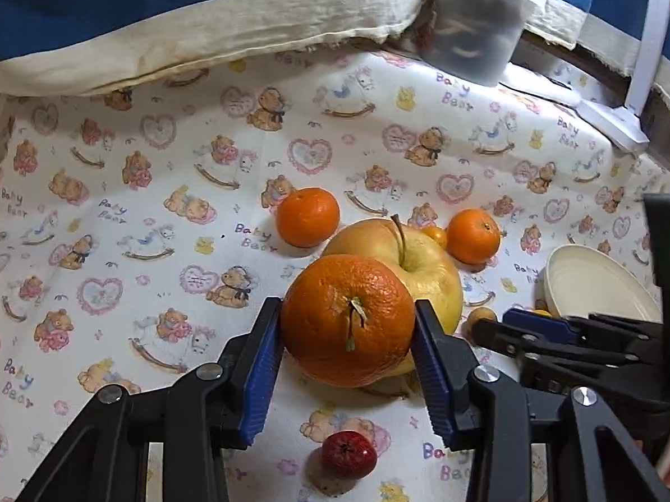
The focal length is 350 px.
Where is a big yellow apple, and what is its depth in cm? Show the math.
Location: (425, 270)
Endpoints: (344, 227), (464, 299)
Span in pixels = √((464 − 344)² + (299 − 227)²) = 140 px
True span ≈ 7.7 cm
Depth = focal length × true span ÷ span in pixels = 350 × 7.7 ÷ 140 = 19.2 cm
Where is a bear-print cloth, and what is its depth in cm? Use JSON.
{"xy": [122, 236], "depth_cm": 23.1}
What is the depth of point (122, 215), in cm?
25.0
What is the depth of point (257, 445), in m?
0.146
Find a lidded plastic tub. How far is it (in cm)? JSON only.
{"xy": [481, 18], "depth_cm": 22.5}
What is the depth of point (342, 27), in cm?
20.3
